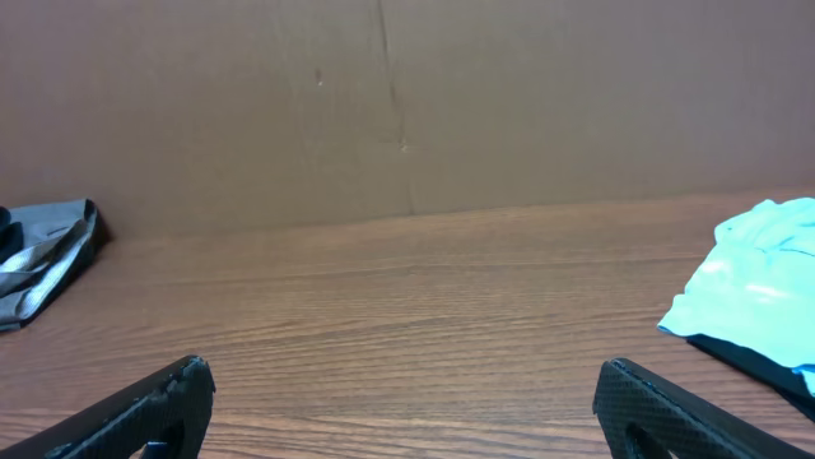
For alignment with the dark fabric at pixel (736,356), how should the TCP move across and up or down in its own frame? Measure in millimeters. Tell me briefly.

Move the gripper 243 millimeters right and 139 millimeters down.

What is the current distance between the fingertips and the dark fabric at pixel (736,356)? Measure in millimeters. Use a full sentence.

The straight-line distance between the gripper tips and the dark fabric at pixel (736,356) is 325 millimeters.

